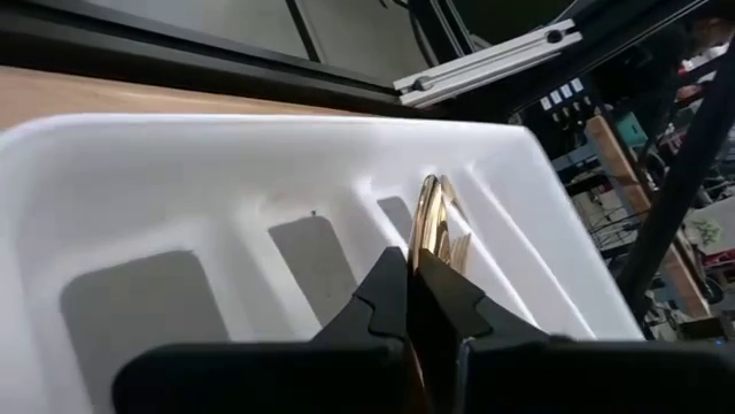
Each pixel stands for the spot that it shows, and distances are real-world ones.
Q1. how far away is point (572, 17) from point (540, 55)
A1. Close to 1.5 inches.

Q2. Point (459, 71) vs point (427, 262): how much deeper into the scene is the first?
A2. Looks like 6.7 inches.

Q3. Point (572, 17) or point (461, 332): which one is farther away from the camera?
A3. Point (572, 17) is further away.

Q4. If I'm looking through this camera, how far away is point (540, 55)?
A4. About 10.6 inches.

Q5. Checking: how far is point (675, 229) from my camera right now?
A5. Looks like 10.9 inches.

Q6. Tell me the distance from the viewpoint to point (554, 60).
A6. Maybe 11.5 inches.

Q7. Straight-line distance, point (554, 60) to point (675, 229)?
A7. Straight line: 6.2 inches.

